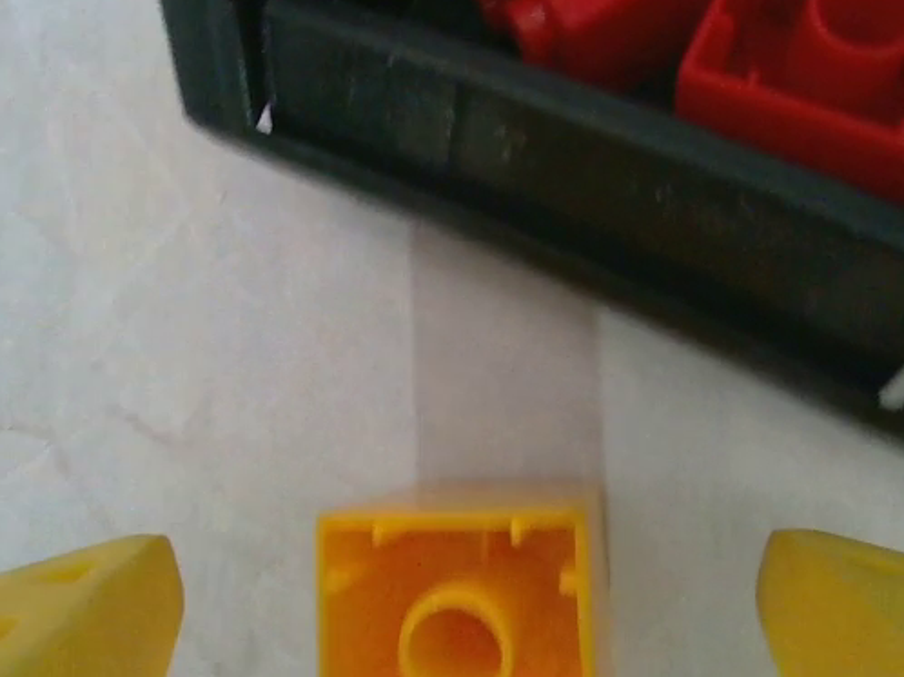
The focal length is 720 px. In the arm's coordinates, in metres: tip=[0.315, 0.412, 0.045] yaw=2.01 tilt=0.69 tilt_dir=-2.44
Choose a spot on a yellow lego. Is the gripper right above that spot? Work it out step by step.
Yellow lego: at (461, 598)
Spot straight below the gripper: (467, 570)
Error right in the image ≈ 0.001 m
Error up in the image ≈ -0.002 m
Image right, in the arm's axes = (cos(yaw), sin(yaw)) = (cos(2.01), sin(2.01)) = (-0.425, 0.905)
Image up, in the arm's axes = (-sin(yaw), cos(yaw)) = (-0.905, -0.425)
Move = error right · image right + error up · image up = 0.001 · (-0.425, 0.905) + (-0.002) · (-0.905, -0.425) = (0.001, 0.002) m
Target = tip + move = (0.315, 0.412) + (0.001, 0.002) = (0.316, 0.414) m
Length of the move = √(0.001² + 0.002²) = 0.002 m
Lined up (within 0.02 m)? 0.002 < 0.02, so yes
